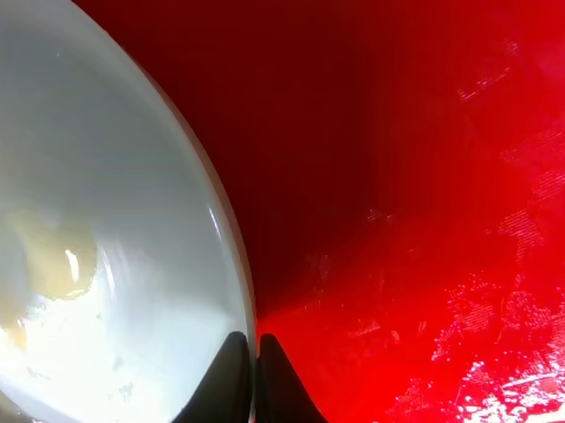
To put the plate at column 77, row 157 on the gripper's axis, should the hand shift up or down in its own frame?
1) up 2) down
1) up
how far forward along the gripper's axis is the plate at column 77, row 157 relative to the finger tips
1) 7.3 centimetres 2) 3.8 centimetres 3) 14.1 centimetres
2) 3.8 centimetres
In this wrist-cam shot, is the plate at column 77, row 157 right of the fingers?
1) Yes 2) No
2) No
